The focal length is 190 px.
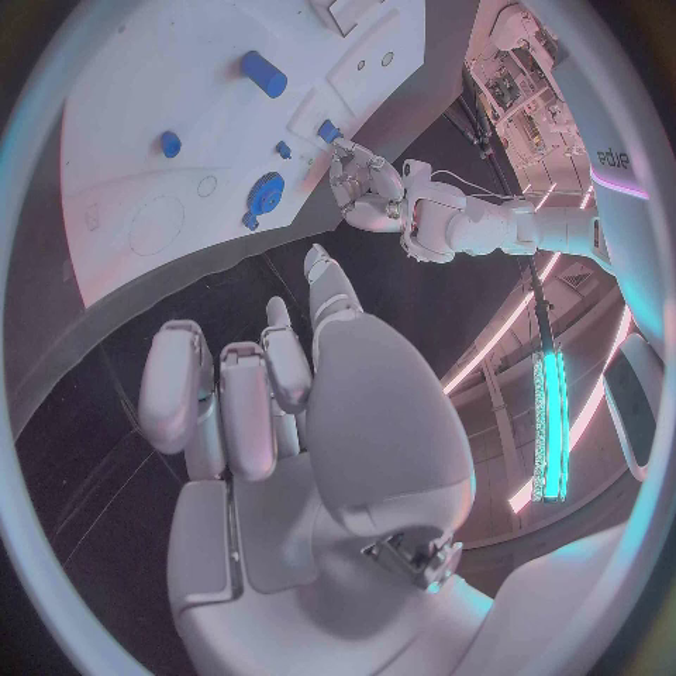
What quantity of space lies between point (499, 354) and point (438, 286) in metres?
2.184

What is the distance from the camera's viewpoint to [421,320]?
3.670ft

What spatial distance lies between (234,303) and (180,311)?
24.4cm

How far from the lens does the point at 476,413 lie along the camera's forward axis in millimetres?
2191

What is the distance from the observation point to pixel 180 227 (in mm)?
161

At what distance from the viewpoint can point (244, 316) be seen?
813 mm

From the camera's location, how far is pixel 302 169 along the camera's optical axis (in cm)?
26.9

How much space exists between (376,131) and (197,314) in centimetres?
76.1

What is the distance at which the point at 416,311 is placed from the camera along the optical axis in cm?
110.7

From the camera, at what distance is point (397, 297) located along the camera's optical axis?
108.4cm

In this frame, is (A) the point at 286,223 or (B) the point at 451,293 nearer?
(A) the point at 286,223

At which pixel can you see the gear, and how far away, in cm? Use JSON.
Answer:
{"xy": [265, 192], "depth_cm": 22.5}

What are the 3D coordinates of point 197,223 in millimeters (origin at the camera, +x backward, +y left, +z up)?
(-180, 161, 110)

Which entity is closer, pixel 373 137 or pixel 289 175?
pixel 289 175

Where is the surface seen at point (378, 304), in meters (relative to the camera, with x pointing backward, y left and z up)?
(-1.115, -0.280, 0.156)

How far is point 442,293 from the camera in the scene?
1.054 meters

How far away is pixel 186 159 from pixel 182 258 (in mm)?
134
